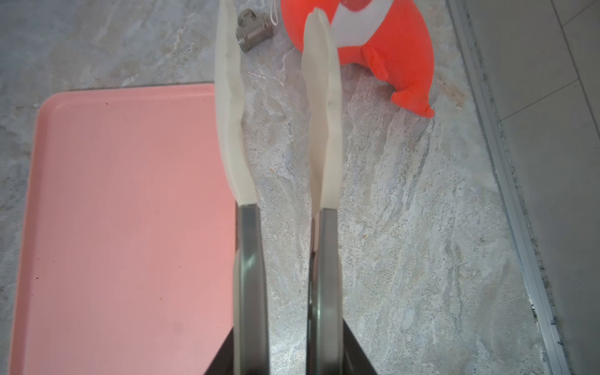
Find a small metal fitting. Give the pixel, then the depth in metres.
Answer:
(252,34), 0.276 metres

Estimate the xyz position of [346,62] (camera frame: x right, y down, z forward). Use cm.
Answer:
(6.9, -15.8, 25.4)

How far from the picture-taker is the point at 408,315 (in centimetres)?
24.9

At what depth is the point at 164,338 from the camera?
9.91 inches

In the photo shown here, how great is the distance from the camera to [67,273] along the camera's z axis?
264 mm

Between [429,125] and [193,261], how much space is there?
342 mm

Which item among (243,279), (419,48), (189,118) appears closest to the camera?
(243,279)

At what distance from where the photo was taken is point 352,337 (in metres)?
0.069

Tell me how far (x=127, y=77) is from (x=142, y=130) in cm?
8.2

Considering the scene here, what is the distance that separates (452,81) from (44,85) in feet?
1.859

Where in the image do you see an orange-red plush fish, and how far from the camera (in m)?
(389, 42), 0.228 m

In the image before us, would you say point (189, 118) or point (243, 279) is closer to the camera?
point (243, 279)

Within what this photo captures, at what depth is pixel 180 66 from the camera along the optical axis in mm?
297

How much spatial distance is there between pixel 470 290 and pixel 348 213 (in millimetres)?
164

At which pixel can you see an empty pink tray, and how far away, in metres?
[113,227], 0.269 metres

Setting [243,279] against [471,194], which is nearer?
[243,279]

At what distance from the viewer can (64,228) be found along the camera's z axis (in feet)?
0.888

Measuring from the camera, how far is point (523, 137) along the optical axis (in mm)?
291

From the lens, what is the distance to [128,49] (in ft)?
0.998

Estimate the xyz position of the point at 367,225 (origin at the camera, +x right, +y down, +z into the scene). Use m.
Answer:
(0.098, 0.027, 0.262)
